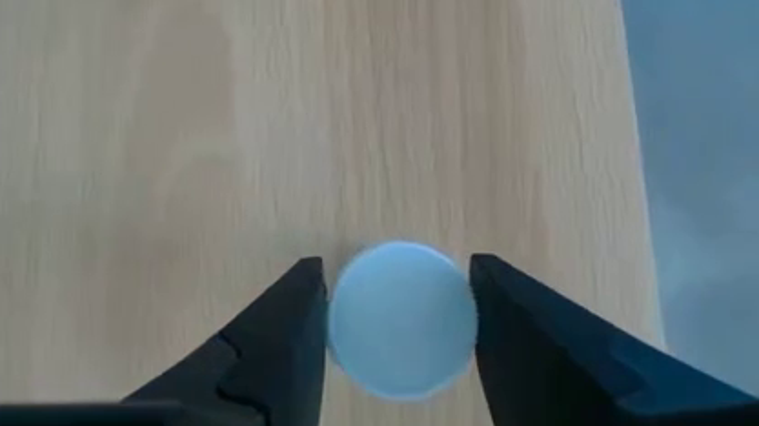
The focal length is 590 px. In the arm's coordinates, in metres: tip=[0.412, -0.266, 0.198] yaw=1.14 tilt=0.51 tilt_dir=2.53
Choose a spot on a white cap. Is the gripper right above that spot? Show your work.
White cap: pixel (403, 314)
Where the gripper would land: (405, 279)
Offset right in the image ≈ -0.002 m
Offset up in the image ≈ -0.004 m
Image right, in the arm's axes = (cos(yaw), sin(yaw)) = (cos(1.14), sin(1.14)) = (0.418, 0.909)
Image up, in the arm's axes = (-sin(yaw), cos(yaw)) = (-0.909, 0.418)
Move = offset right × image right + offset up × image up = -0.002 × (0.418, 0.909) + (-0.004) × (-0.909, 0.418) = (0.003, -0.003) m
Target = tip + move = (0.412, -0.266) + (0.003, -0.003) = (0.415, -0.269) m
Distance to move = √(0.003² + (-0.003)²) = 0.004 m
Lined up (within 0.02 m)? 0.004 < 0.02, so yes
